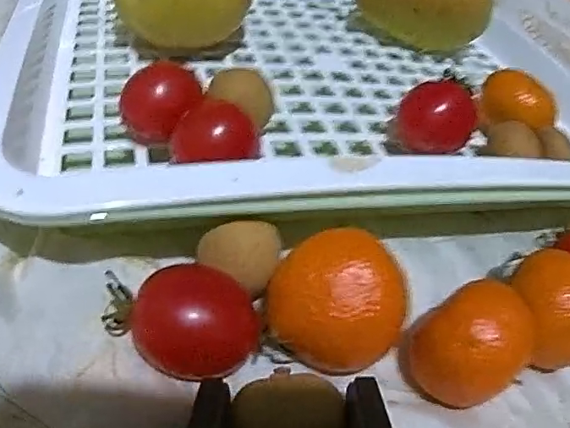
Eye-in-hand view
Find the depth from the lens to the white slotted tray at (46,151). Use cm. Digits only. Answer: 17.3
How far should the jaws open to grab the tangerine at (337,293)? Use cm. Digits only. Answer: 3.6
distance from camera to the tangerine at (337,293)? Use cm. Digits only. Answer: 13.0
